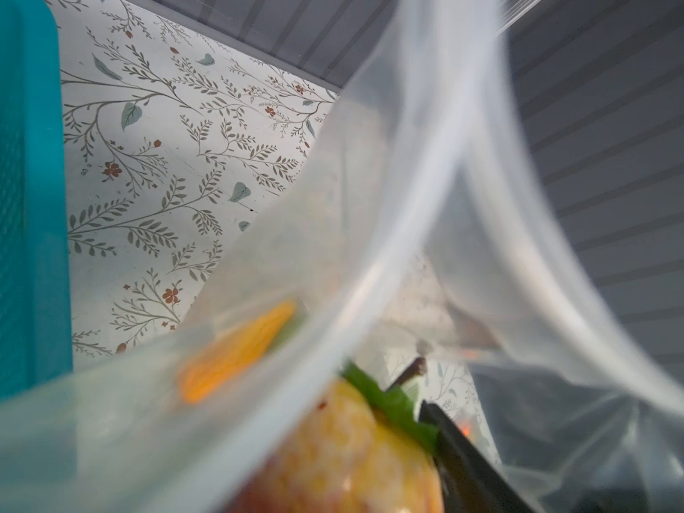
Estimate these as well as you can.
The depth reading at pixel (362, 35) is 49 centimetres.
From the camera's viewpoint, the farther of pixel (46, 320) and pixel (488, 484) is pixel (46, 320).
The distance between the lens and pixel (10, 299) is 13 centimetres.
